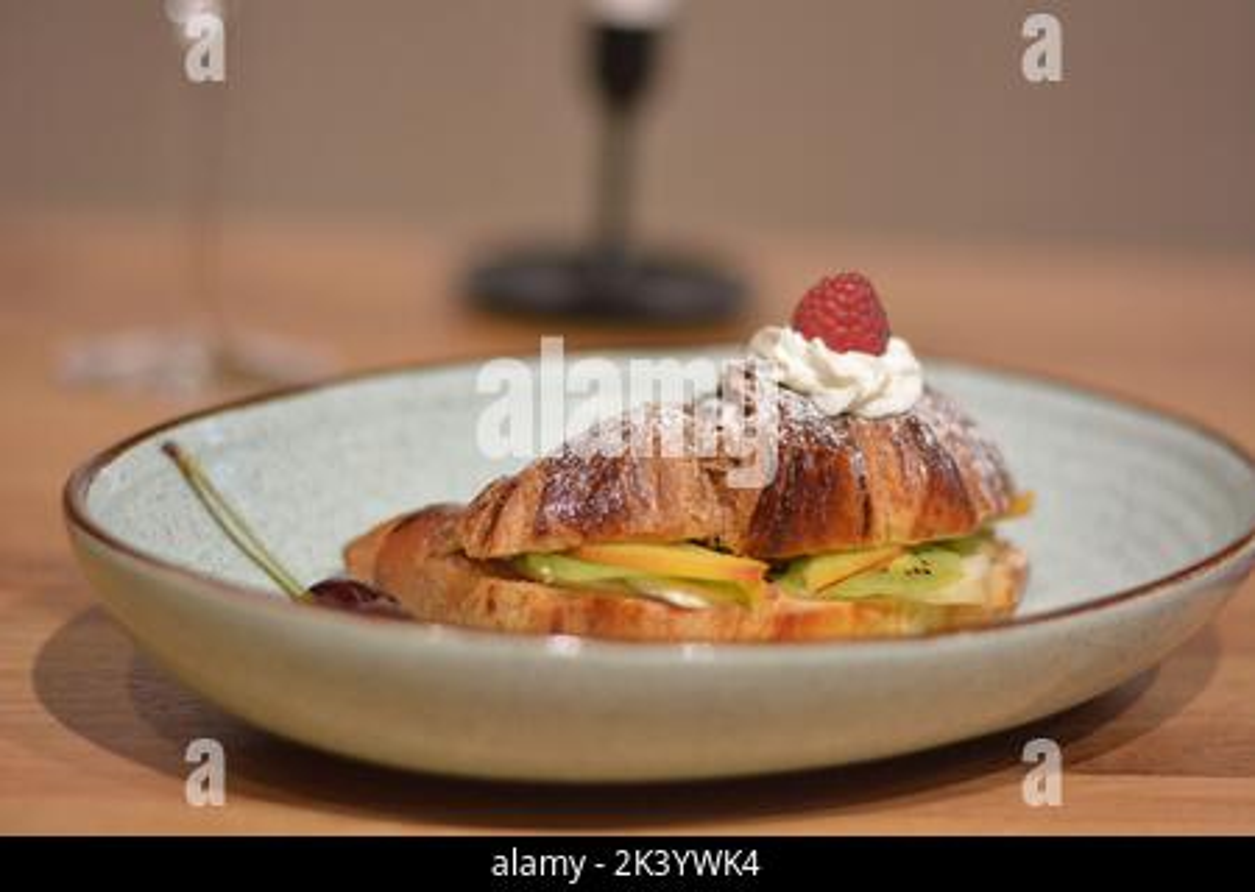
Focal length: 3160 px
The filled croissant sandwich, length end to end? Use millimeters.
It's about 134 mm long.
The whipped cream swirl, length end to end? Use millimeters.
It's about 37 mm long.
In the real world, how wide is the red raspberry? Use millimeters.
Around 20 mm, I'd say.
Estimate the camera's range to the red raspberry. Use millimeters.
Its depth is about 668 mm.
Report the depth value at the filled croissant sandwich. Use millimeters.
638 mm or so.
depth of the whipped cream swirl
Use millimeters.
Looks like 657 mm.
